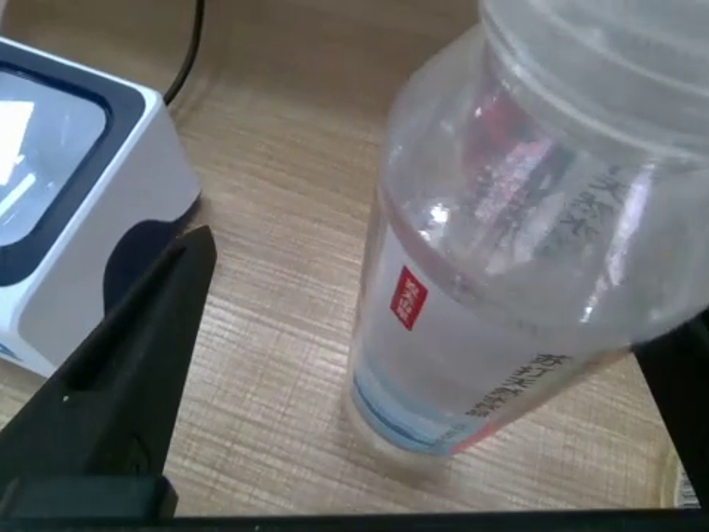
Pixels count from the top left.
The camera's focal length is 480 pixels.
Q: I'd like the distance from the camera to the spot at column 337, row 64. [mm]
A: ~293 mm
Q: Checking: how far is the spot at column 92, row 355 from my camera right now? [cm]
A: ~8.1 cm
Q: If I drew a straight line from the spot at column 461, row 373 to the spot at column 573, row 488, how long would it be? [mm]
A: ~140 mm
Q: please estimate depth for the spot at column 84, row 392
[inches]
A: ~2.9 in
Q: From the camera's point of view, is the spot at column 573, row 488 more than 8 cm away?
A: yes
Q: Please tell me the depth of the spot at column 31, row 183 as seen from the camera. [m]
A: ~0.181 m
